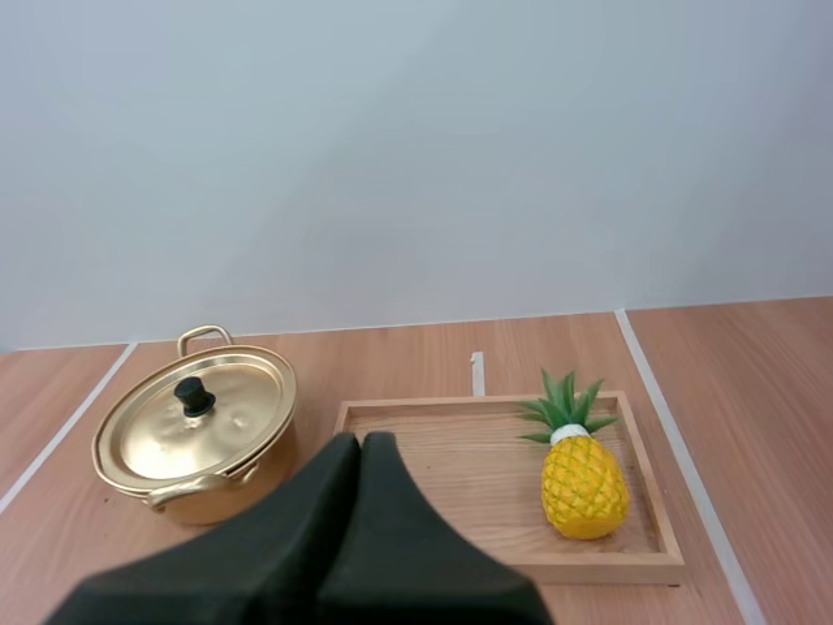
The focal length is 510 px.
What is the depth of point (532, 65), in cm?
43.3
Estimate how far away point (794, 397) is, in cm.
44.1
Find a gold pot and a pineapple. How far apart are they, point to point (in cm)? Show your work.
Gold pot: at (198, 443), depth ≈ 39.5 cm
Pineapple: at (586, 498), depth ≈ 32.5 cm
Gap across the image ≈ 28.3 cm
Depth gap = 39.5 − 32.5 = 7.0 cm
Distance = √(gap across the image² + depth gap²) = √(28.3² + 7.0²) = 29.2 cm
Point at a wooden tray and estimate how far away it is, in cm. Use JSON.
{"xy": [470, 462], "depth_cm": 42.5}
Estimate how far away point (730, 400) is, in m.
0.450
